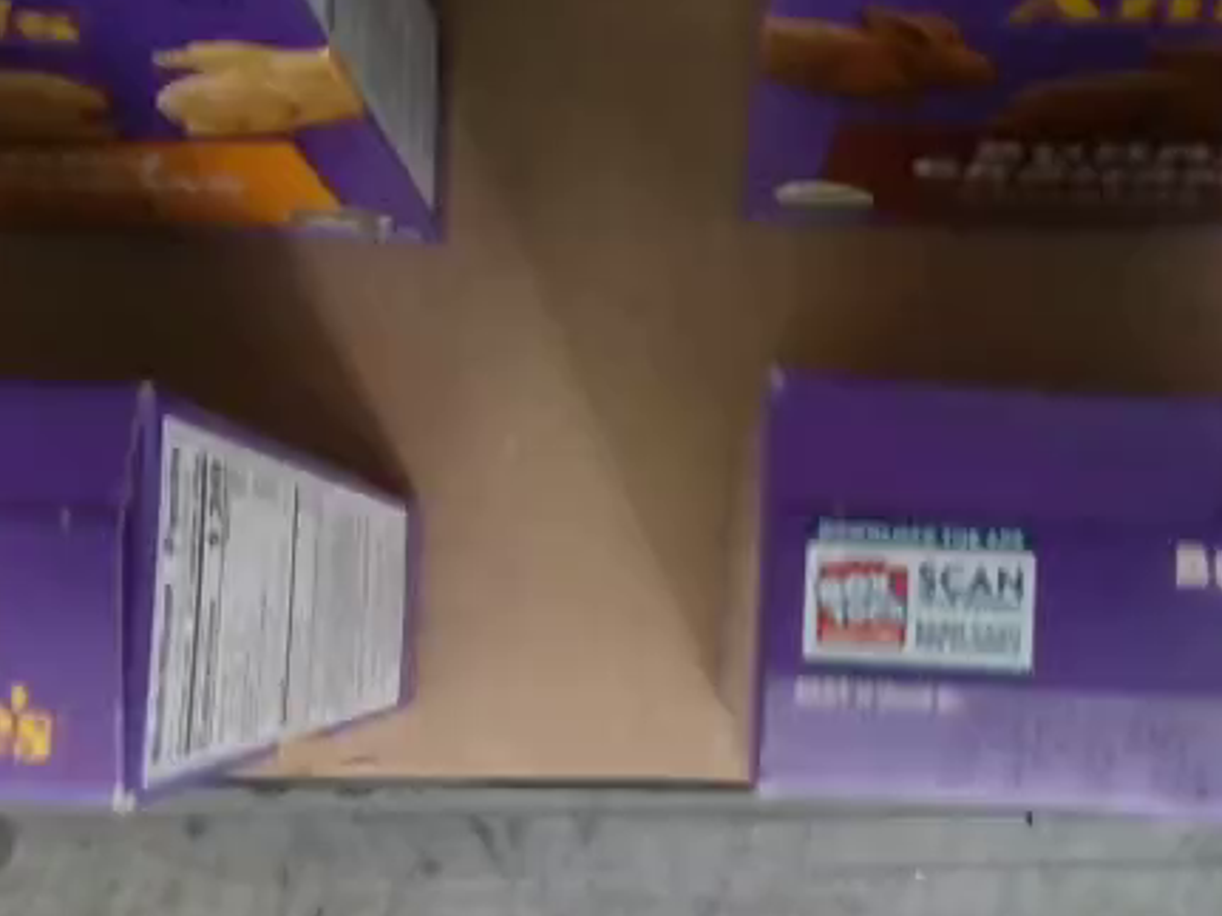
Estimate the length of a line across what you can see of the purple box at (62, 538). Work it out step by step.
Real size: about 4.5 cm
Edge pixels: (54, 799), (67, 388)
Size in pixels = sqrt((67 - 54)^2 + (799 - 388)^2) = 411 px
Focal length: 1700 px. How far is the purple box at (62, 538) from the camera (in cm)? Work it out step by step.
Distance from the camera = focal length * real size / size in pixels = 1700 * 4.5 / 411 = 18.6 cm
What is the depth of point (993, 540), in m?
0.185
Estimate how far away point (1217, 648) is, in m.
0.184
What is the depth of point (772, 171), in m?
0.345
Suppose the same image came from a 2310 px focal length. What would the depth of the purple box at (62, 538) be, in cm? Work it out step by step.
Distance from the camera = focal length * real size / size in pixels = 2310 * 4.5 / 411 = 25.3 cm
